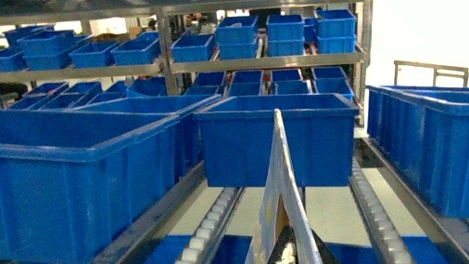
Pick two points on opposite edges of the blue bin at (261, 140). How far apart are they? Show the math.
Real size ≈ 31.5 cm
Endpoints: (203, 141), (352, 139)
Size in pixels = √((352 - 203)² + (141 - 139)²) = 149 px
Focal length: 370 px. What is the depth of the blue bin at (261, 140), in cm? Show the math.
Depth = focal length × real size / size in pixels = 370 × 31.5 / 149 = 78.2 cm
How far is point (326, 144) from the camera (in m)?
0.788
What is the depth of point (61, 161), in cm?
45.0
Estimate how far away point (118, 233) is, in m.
0.551
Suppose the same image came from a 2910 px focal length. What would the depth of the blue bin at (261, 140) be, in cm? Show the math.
Depth = focal length × real size / size in pixels = 2910 × 31.5 / 149 = 615.2 cm
